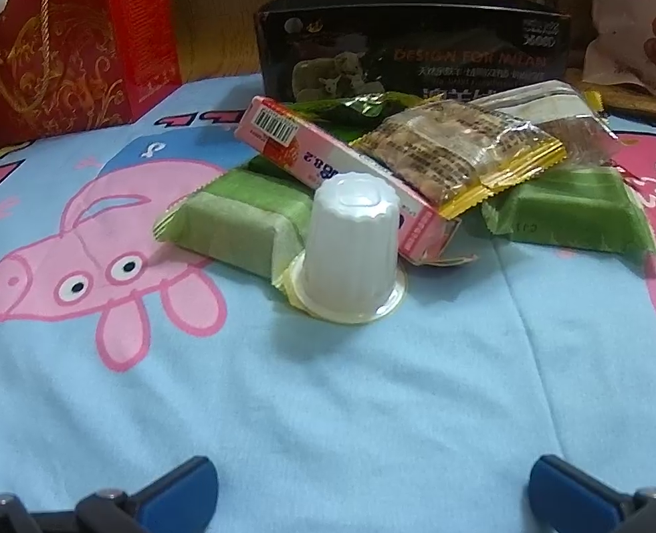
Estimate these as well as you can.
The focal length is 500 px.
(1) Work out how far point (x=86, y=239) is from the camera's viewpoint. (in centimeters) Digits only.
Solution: 25.6
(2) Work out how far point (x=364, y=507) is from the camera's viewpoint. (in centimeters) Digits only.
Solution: 13.2
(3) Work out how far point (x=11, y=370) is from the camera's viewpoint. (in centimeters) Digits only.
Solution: 18.6
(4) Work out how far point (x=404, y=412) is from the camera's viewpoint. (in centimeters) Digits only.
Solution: 15.6
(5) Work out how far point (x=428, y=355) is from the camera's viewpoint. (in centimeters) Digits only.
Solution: 17.2
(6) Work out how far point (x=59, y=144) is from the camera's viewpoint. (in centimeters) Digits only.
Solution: 38.8
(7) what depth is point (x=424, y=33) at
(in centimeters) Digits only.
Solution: 28.7
